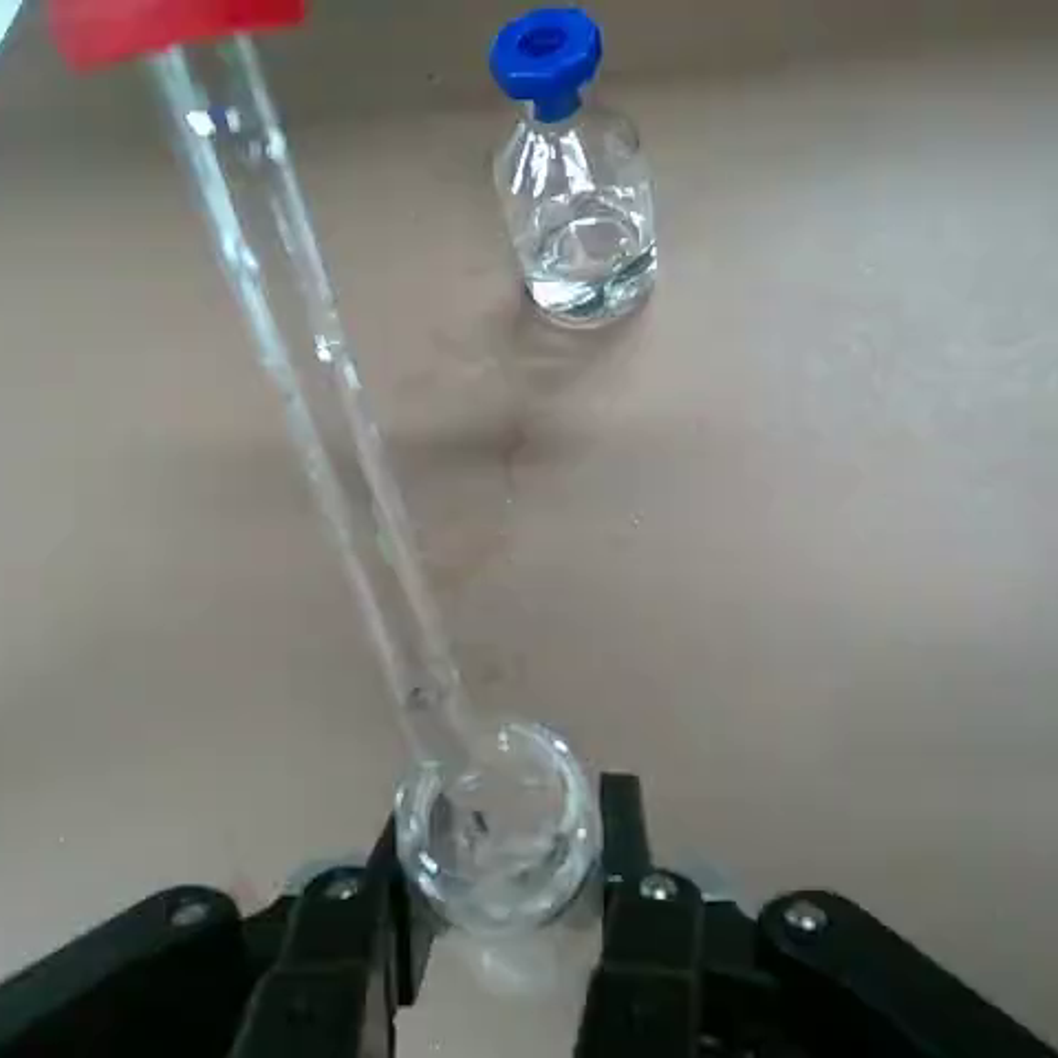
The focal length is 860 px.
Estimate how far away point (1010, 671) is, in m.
0.26
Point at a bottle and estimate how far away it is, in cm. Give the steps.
Pixel: (571, 166)
Edge pixels: (496, 187), (640, 147)
Span in the image = √((640 − 496)² + (187 − 147)²) = 149 px
True span ≈ 5.4 cm
Depth = focal length × true span / span in the image = 860 × 5.4 / 149 = 31.2 cm
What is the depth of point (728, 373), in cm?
32.9
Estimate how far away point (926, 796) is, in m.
0.25
